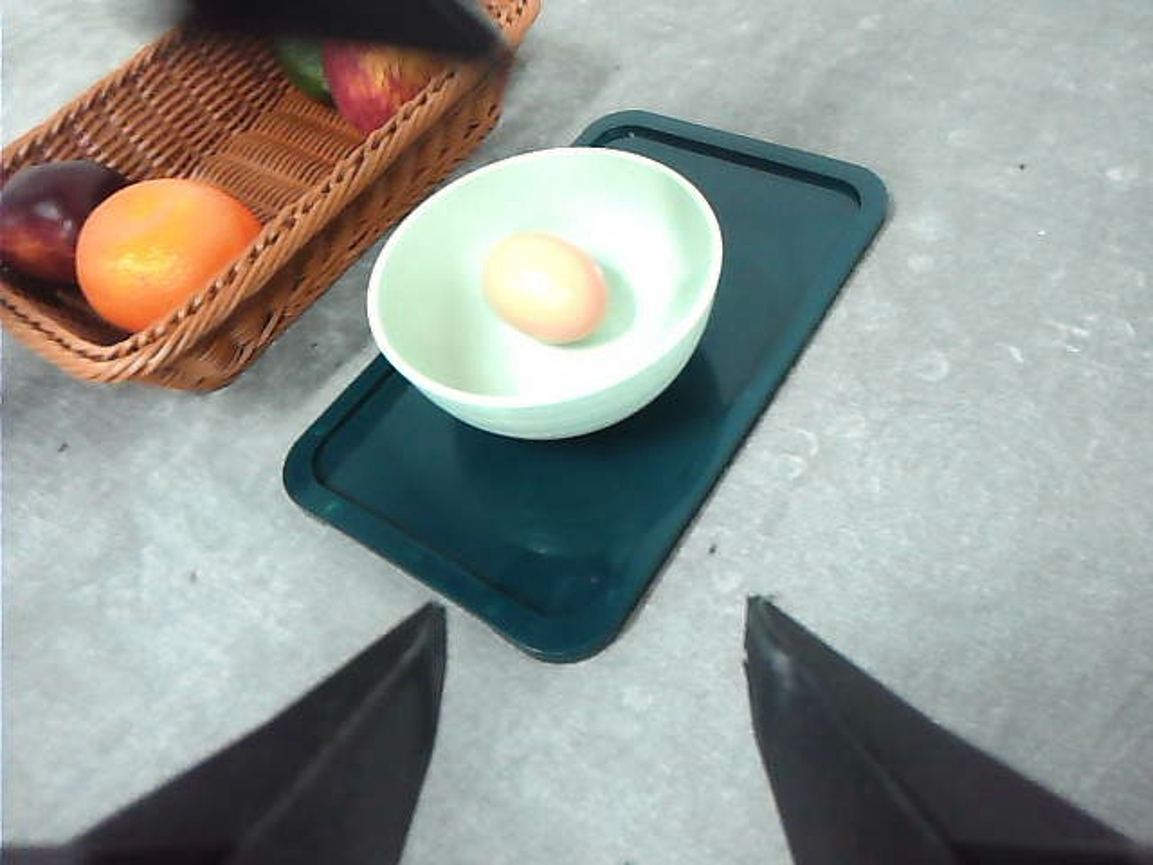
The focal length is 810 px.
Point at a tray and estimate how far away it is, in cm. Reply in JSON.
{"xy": [766, 269], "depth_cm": 36.4}
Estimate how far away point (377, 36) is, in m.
0.20
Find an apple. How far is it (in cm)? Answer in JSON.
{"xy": [400, 74], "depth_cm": 39.2}
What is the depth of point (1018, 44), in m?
0.43
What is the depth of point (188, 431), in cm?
36.9
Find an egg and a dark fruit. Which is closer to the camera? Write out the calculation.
Egg: at (543, 283), depth ≈ 32.8 cm
Dark fruit: at (53, 213), depth ≈ 36.5 cm
Depths: 32.8 < 36.5
Answer: egg
